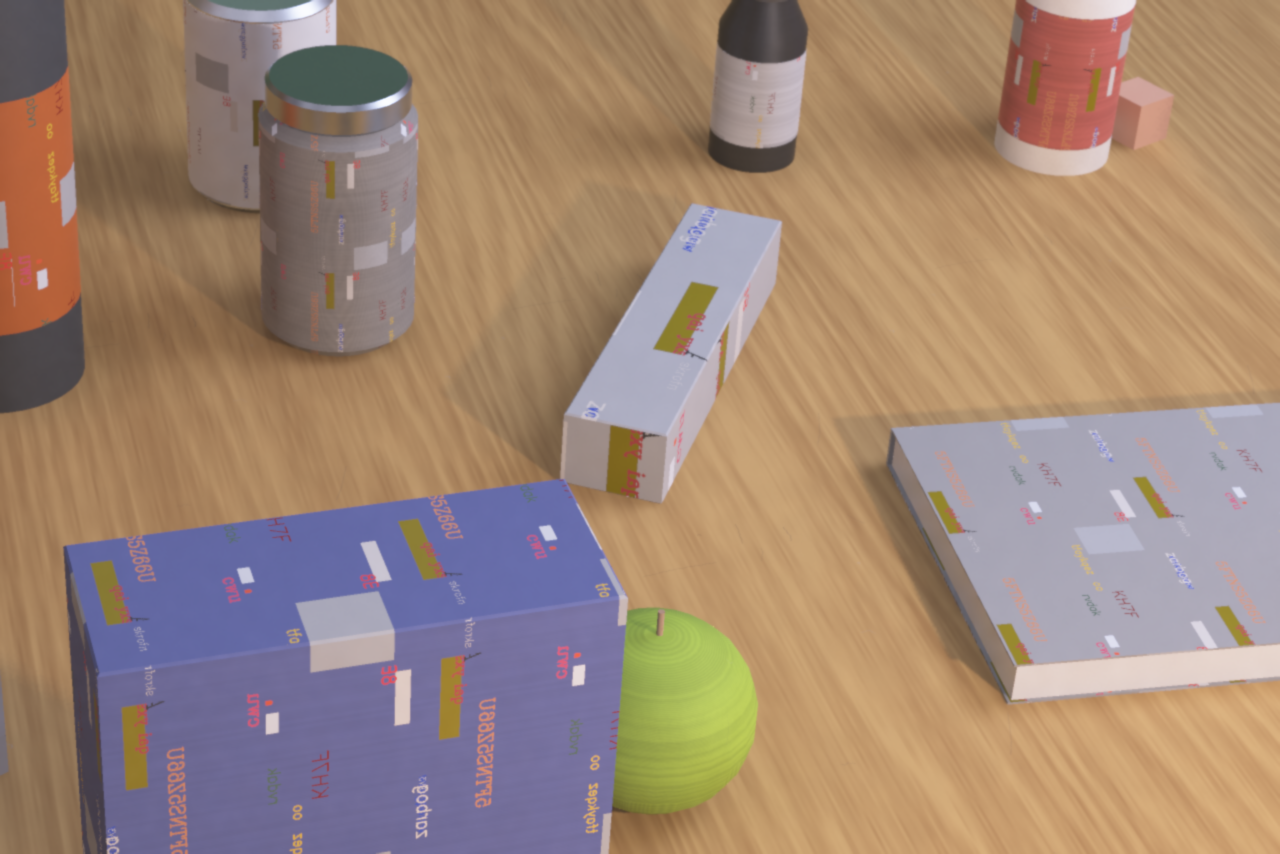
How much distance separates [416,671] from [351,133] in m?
0.466

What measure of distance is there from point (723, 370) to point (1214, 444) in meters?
0.222

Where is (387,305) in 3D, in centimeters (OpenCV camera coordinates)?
(-11.5, -5.5, 123.1)

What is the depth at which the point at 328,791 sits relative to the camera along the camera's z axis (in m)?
0.772

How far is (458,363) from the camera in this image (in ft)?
4.078

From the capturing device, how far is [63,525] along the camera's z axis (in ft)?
3.669

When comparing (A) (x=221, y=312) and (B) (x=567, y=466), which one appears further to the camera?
(A) (x=221, y=312)

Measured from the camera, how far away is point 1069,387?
4.133 ft

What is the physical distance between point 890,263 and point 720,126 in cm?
13.0

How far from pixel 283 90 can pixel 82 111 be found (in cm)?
28.6

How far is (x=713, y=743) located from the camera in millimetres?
956

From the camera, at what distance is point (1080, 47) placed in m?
1.397

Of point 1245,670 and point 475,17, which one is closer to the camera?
point 1245,670

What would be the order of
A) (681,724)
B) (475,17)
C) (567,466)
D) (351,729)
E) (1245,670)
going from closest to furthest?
(351,729) < (681,724) < (1245,670) < (567,466) < (475,17)

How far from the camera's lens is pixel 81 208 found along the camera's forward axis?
1341 mm

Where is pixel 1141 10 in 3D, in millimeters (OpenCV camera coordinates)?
(302, -250, 1625)

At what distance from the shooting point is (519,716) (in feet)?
2.557
